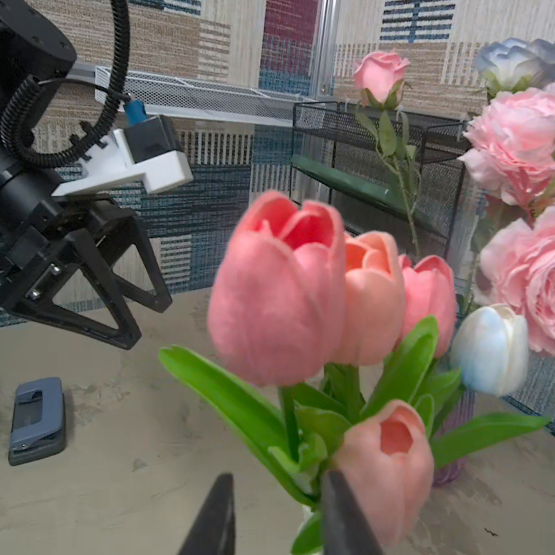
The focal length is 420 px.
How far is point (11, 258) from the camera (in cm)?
27.7
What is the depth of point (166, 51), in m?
0.761
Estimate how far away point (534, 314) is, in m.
0.207
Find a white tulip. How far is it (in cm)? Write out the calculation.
Location: (490, 346)
Endpoints: (482, 392), (499, 304)
Apparent size = √((499 − 482)² + (392 − 304)²) = 90 px
Real size ≈ 4.2 cm
Depth = focal length × real size ÷ apparent size = 420 × 4.2 ÷ 90 = 19.6 cm
